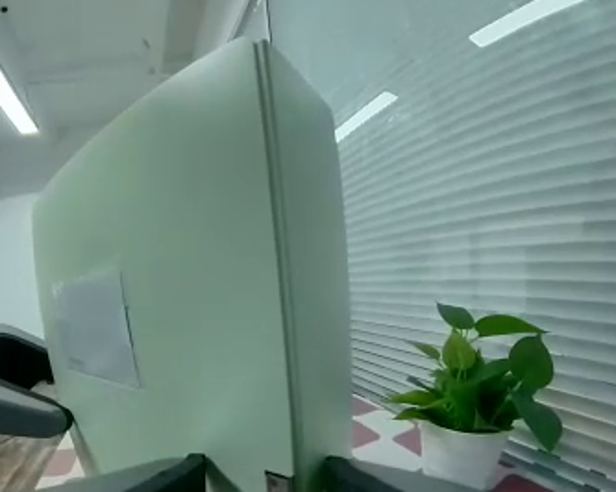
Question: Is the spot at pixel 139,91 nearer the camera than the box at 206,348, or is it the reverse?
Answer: the box at 206,348

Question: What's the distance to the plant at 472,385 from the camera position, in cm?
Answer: 24.3cm

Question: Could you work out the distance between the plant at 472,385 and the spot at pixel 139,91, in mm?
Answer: 4094mm

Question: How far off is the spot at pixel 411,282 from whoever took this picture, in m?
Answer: 0.508m

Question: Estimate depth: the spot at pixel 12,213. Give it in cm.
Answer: 262.6cm

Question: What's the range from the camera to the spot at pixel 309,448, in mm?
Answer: 86mm

